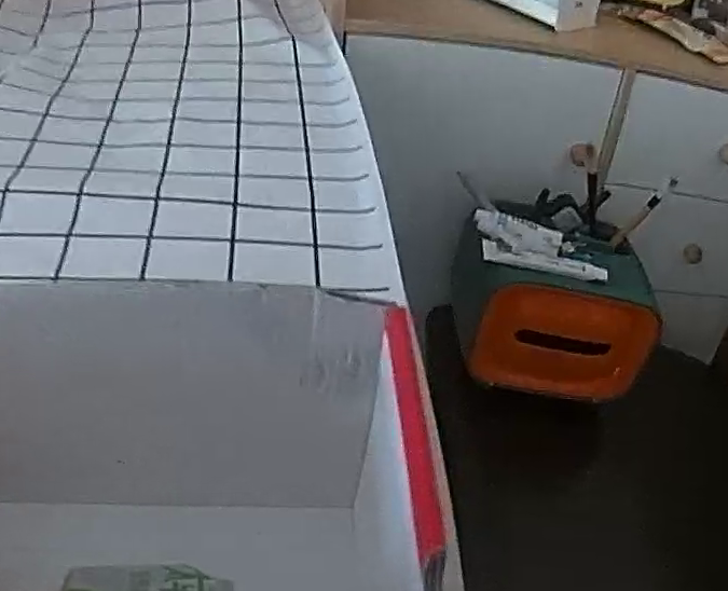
is the surface at [618, 363] nearer to camera compared to the surface at [378, 473] -> No.
is the surface at [506, 38] nearer to camera compared to the surface at [676, 296] -> Yes.
is the surface at [161, 26] nearer to camera compared to the surface at [258, 555] -> No.
Length of the straight line joining the surface at [378, 473] and the surface at [676, 296]? Roughly is fine. Don't use digits. -> Seventy-eight centimetres.
